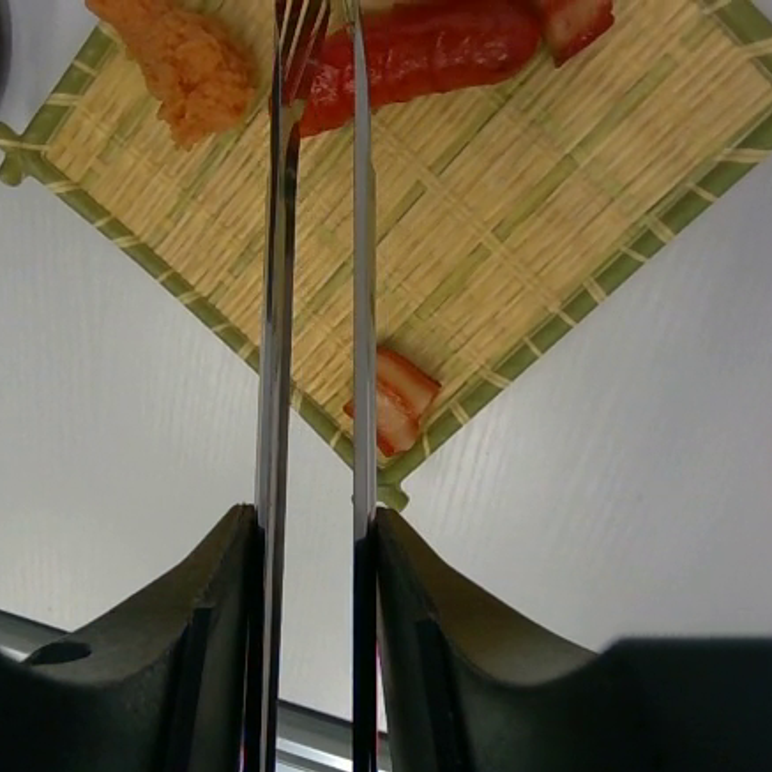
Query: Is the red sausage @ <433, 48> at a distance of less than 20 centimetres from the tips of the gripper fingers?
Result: Yes
